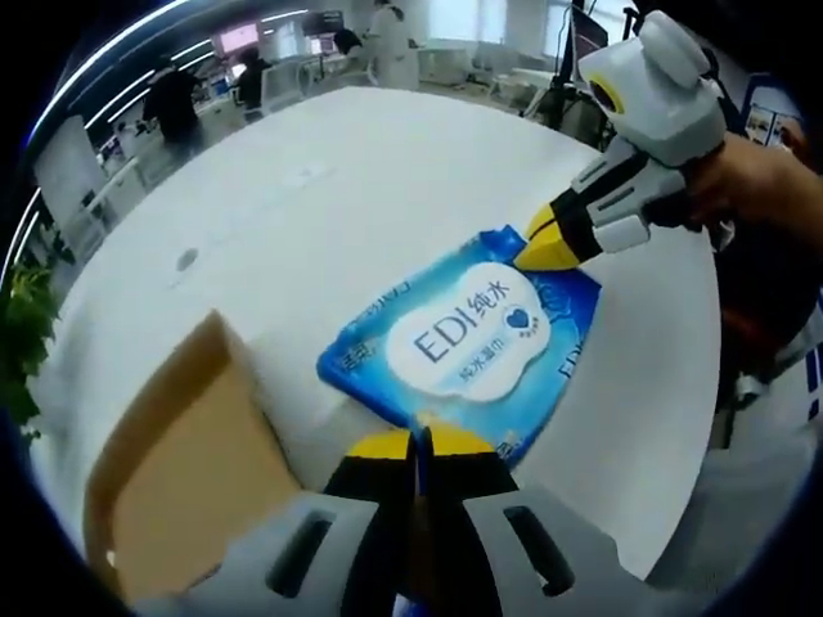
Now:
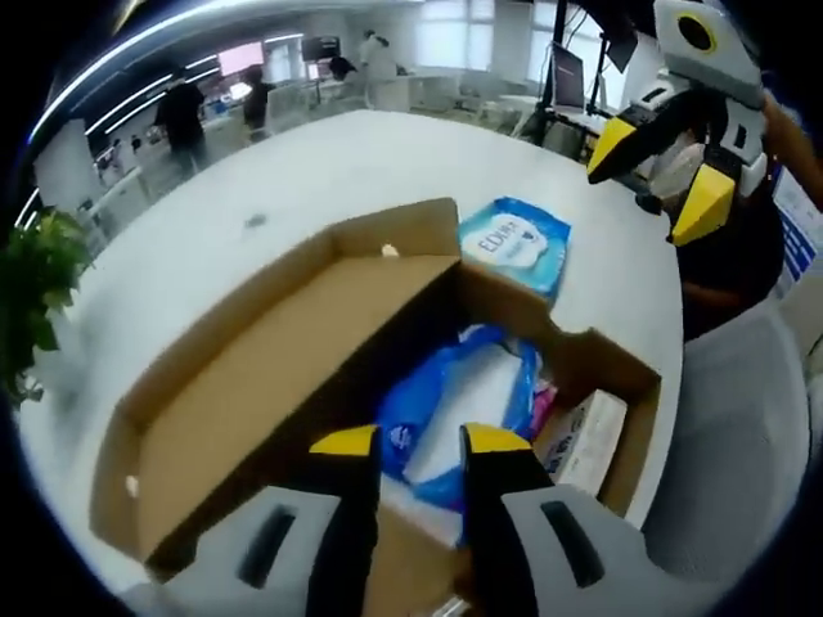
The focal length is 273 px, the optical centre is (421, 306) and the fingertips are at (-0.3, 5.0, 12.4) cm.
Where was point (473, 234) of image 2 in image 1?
[416, 314]
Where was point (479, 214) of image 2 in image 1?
[443, 263]
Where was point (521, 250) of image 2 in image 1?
[495, 357]
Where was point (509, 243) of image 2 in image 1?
[477, 339]
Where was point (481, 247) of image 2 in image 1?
[419, 350]
